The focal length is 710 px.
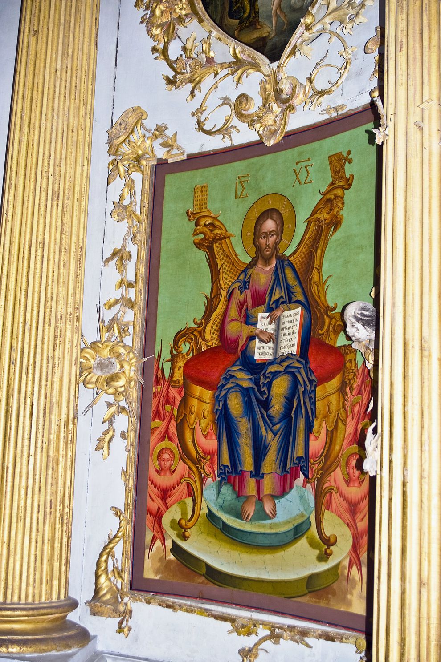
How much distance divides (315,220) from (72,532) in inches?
94.8

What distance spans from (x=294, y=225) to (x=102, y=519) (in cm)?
214

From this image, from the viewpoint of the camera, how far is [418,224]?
123 inches

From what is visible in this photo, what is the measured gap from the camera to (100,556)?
4352mm

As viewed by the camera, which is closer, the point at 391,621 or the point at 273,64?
the point at 391,621

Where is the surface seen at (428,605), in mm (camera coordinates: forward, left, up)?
(2820, -822, -1085)

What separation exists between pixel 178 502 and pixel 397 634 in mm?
1632

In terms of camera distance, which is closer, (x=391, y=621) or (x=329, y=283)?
(x=391, y=621)

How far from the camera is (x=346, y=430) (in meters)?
3.70

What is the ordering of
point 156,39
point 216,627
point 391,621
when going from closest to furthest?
1. point 391,621
2. point 216,627
3. point 156,39

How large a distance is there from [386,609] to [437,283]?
54.3 inches

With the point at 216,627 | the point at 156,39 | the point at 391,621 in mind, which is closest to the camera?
the point at 391,621

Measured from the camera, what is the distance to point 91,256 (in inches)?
187

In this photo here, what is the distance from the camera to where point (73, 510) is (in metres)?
4.43

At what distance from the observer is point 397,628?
2916 mm

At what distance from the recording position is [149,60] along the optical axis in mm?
4879

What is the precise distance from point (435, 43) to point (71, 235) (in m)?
2.44

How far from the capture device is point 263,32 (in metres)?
4.45

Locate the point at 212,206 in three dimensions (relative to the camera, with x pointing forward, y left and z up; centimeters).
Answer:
(447, 5, 78)

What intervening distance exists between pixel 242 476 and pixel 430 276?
64.7 inches

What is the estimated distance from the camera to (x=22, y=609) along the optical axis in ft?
13.2

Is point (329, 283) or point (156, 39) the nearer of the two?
point (329, 283)

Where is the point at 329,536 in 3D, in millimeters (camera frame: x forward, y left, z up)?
(3650, -559, -1051)
